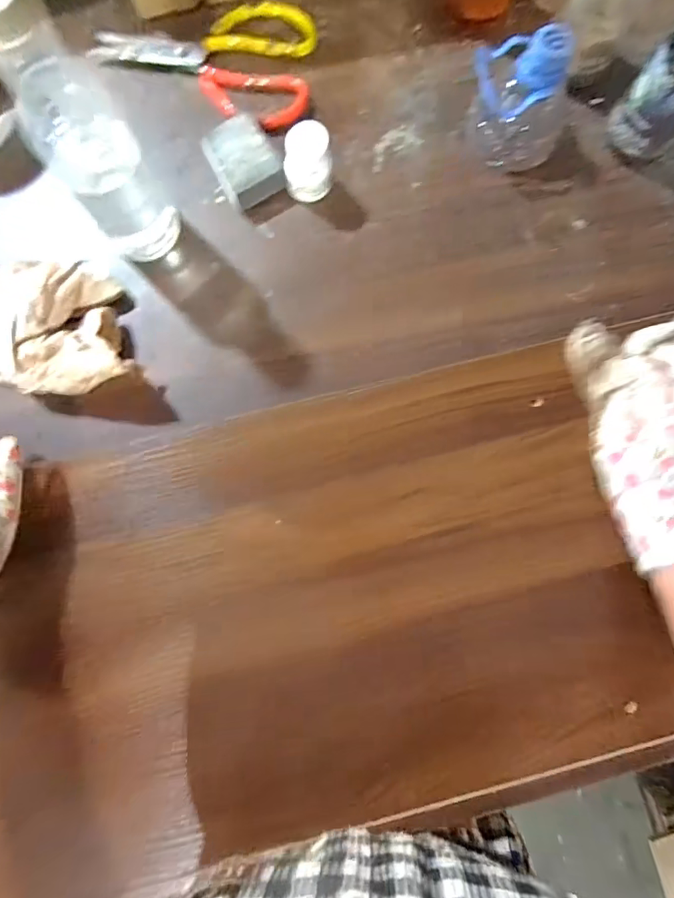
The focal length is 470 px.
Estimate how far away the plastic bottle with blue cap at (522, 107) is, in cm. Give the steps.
Opposite edges: (525, 35), (516, 173)
Physical size ≈ 12.0 cm
Apparent size = √((525 - 516)² + (173 - 35)²) = 138 px
Distance = focal length · physical size / apparent size = 470 · 12.0 / 138 = 40.9 cm
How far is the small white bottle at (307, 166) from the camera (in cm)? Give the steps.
Opposite edges: (308, 119), (307, 203)
Physical size ≈ 7.4 cm
Apparent size = √((308 - 307)² + (203 - 119)²) = 84 px
Distance = focal length · physical size / apparent size = 470 · 7.4 / 84 = 41.4 cm
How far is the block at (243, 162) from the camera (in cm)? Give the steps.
Opposite edges: (221, 122), (266, 200)
Physical size ≈ 8.1 cm
Apparent size = √((266 - 221)² + (200 - 122)²) = 90 px
Distance = focal length · physical size / apparent size = 470 · 8.1 / 90 = 42.3 cm
